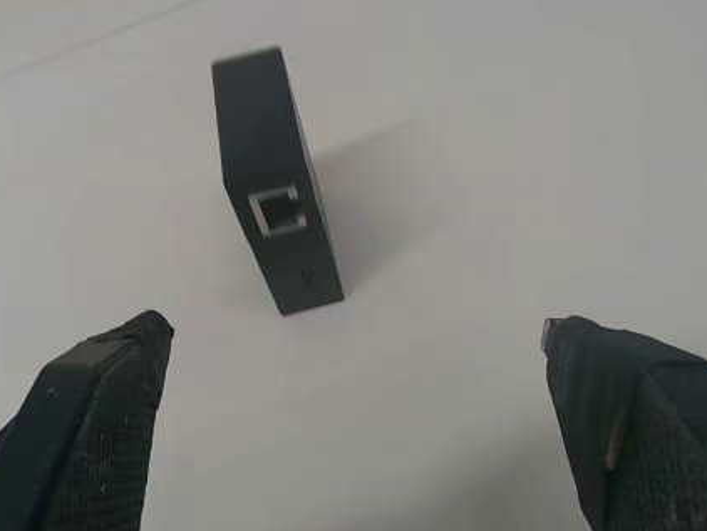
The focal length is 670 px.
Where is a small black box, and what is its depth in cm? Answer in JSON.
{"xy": [270, 180], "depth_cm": 13.9}
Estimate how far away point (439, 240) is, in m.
0.176
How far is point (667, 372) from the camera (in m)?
0.073
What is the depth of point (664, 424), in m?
0.069
